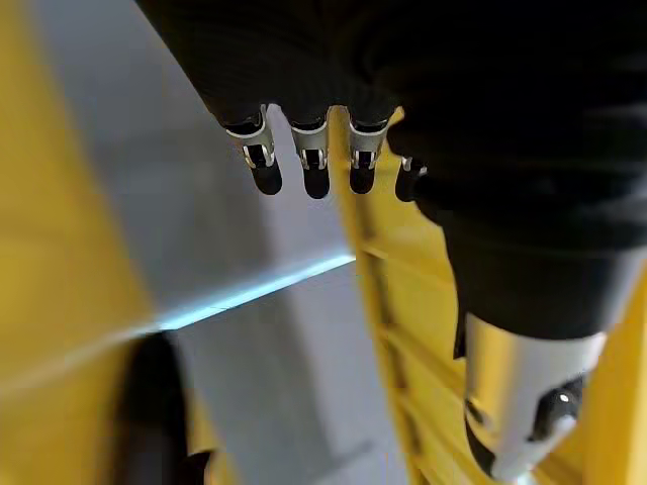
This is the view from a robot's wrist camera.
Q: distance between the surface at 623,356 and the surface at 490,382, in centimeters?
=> 4.7 centimeters.
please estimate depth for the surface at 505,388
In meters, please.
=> 0.070 meters.
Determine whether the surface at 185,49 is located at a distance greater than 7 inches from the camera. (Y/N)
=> N.
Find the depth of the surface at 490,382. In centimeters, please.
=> 7.2 centimeters.
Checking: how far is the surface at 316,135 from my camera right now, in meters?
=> 0.156 meters.
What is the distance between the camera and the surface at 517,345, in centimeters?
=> 6.5 centimeters.
